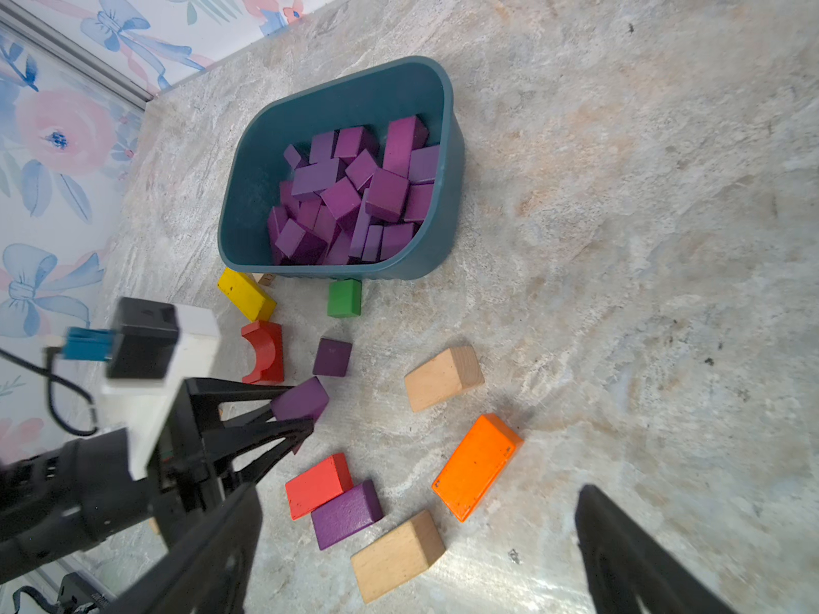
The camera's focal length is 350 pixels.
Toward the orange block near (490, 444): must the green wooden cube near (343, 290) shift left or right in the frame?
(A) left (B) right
B
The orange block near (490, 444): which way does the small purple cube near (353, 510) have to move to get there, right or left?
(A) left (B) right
B
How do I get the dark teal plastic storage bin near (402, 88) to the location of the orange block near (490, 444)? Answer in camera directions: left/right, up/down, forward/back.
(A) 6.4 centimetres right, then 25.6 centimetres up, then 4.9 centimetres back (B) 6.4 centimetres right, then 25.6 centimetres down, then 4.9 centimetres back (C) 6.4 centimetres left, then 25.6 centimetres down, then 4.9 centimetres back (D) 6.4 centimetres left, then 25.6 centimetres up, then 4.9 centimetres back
B
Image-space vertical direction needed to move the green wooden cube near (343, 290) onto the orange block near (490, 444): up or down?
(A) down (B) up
A
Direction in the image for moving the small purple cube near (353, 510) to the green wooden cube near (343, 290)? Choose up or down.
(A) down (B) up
B
